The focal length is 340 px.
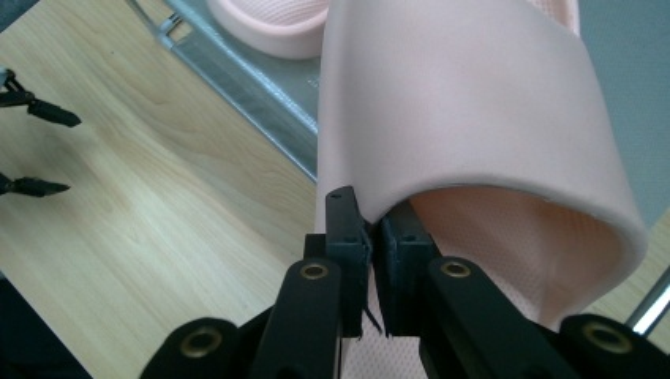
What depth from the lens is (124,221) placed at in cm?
38.1

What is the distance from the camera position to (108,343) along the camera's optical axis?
0.359 m

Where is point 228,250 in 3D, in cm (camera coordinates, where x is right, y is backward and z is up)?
(-11.5, -37.3, -6.6)

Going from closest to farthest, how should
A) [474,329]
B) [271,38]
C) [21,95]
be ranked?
[474,329], [271,38], [21,95]

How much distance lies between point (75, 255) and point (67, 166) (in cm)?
10.3

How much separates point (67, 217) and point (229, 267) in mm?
196

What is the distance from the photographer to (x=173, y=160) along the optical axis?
1.285ft

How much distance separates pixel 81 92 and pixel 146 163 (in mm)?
125

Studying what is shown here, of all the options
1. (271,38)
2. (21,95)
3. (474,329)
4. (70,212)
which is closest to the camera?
(474,329)

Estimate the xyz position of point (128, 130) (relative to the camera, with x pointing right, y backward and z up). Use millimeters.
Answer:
(-240, -399, 69)

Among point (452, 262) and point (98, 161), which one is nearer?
point (452, 262)

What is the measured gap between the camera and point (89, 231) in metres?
0.380

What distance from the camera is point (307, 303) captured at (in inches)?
2.41

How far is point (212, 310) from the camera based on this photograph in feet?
1.187

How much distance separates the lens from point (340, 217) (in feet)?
0.286

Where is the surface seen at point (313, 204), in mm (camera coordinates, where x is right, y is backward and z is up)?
(-23, -378, -17)

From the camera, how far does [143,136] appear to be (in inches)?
15.65

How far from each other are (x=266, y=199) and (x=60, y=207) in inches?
9.22

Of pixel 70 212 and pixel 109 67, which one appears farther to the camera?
pixel 109 67

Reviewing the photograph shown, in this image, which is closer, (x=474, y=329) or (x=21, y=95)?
(x=474, y=329)

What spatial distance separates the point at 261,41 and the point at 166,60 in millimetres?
300

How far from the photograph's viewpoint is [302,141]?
0.386 meters

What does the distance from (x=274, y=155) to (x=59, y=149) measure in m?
0.253
